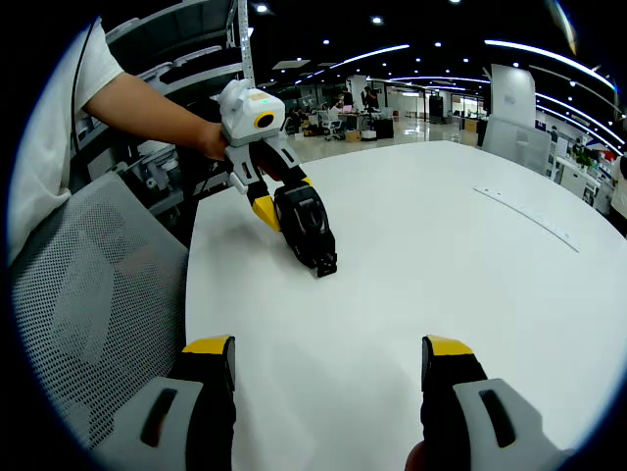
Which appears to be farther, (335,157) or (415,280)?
(335,157)

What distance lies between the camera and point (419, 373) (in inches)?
4.98

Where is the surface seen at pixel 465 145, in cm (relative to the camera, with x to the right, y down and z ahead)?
(71.5, -47.3, 77.2)

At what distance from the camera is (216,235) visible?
335 millimetres

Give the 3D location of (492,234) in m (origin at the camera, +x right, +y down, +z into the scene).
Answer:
(0.265, -0.011, 0.243)

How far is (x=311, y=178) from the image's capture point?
49.9cm

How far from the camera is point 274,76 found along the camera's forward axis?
4.46 meters

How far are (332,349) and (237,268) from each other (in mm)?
166

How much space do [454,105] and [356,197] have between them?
266.17 inches

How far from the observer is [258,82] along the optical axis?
446.9 cm

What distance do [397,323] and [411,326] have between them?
0.01 m

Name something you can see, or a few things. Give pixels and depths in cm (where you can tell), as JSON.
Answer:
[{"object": "tape measure", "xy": [306, 225], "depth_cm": 22.0}, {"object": "grey mesh chair", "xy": [88, 304]}]

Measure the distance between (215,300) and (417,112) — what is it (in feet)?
21.62

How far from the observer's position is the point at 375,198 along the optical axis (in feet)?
1.20

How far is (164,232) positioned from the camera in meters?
0.27

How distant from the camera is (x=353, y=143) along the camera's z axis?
385.1cm

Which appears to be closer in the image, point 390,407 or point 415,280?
point 390,407

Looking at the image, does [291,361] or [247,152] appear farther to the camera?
[247,152]
